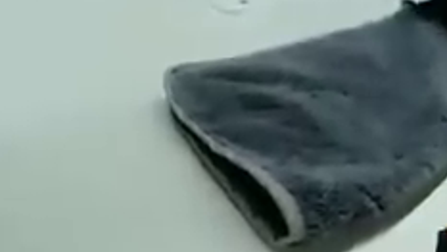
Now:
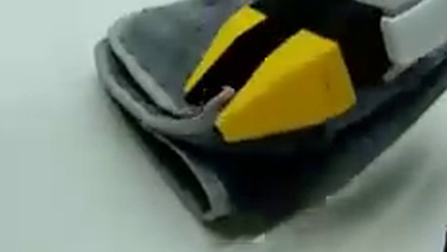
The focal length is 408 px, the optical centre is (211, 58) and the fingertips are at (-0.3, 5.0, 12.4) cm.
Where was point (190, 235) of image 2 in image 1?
out of view
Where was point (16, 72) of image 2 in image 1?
[75, 91]
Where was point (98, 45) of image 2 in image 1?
[167, 73]
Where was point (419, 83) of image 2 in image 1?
out of view
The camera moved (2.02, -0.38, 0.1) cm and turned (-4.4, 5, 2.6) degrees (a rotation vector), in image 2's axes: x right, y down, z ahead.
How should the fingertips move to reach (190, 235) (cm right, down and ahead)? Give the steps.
Same point in image 1: out of view, so can't triangulate
Estimated depth: about 17.0 cm
Right of the camera: about -0.9 cm
Down from the camera: about 7.9 cm
Offset = (right, down, depth) - fingertips = (-0.9, 7.9, 17.0) - (-0.3, 5.0, 12.4) = (-0.6, 2.9, 4.6) cm
Would the fingertips close on that exact spot? no
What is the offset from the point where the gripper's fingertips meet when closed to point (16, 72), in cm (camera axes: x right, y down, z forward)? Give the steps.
Same point in image 1: (75, 91)
Lens distortion: too large to triangulate
Estimated depth: about 28.2 cm
Right of the camera: about -14.7 cm
Down from the camera: about 1.1 cm
Offset = (right, down, depth) - fingertips = (-14.7, 1.1, 28.2) - (-0.3, 5.0, 12.4) = (-14.4, -3.9, 15.8) cm
Would the fingertips close on that exact spot? no
